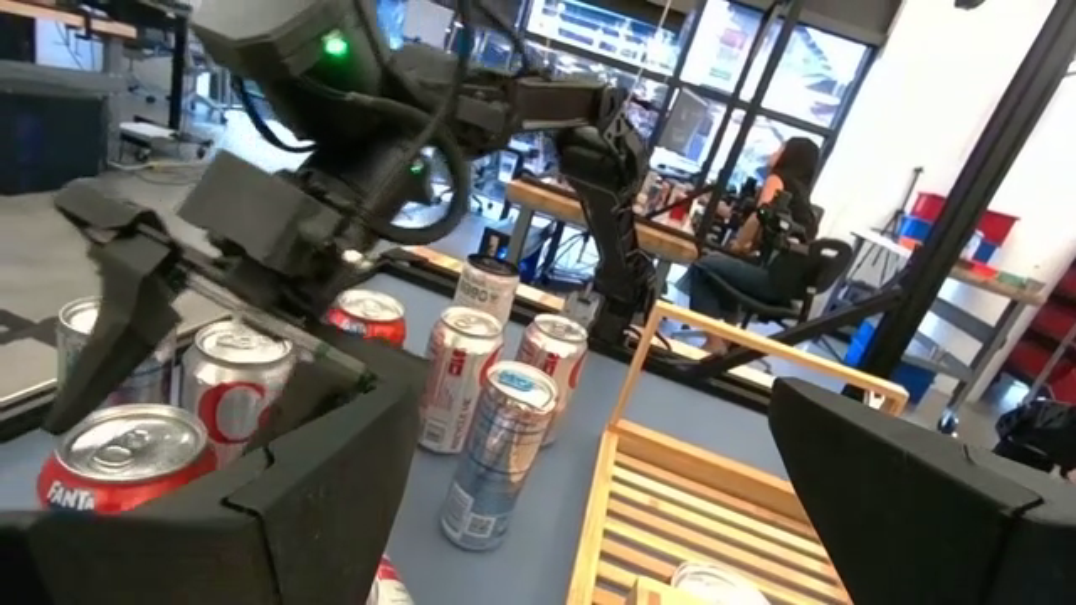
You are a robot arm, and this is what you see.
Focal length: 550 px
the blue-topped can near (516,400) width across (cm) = 4.8
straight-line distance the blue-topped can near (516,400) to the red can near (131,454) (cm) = 20.4
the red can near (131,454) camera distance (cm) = 23.3
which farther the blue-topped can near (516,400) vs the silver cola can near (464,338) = silver cola can
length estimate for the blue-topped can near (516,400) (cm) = 13.9
